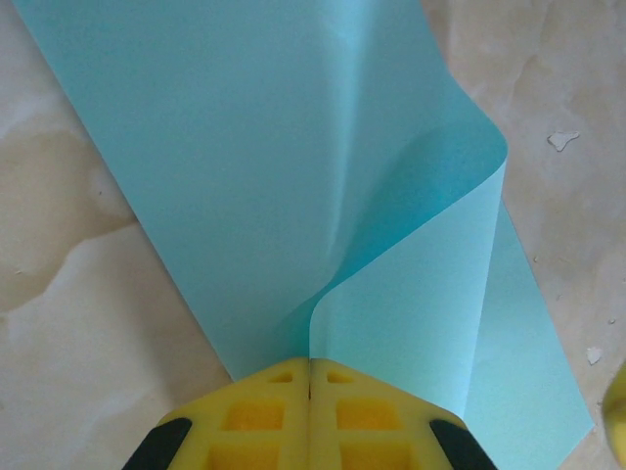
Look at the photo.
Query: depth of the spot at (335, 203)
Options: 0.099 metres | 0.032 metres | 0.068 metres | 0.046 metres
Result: 0.099 metres
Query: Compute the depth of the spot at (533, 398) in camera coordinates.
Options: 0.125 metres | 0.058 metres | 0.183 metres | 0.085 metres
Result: 0.125 metres
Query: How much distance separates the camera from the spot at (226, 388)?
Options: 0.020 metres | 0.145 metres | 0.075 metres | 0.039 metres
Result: 0.075 metres
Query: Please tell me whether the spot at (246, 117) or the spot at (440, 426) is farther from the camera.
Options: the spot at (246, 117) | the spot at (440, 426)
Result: the spot at (246, 117)
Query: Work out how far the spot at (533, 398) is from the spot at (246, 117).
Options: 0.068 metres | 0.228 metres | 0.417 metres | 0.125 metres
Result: 0.125 metres
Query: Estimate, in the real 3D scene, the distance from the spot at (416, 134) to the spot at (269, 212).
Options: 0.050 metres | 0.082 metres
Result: 0.050 metres
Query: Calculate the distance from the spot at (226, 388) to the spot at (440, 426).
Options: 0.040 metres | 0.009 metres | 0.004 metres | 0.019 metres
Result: 0.040 metres
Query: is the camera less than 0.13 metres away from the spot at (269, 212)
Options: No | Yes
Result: Yes
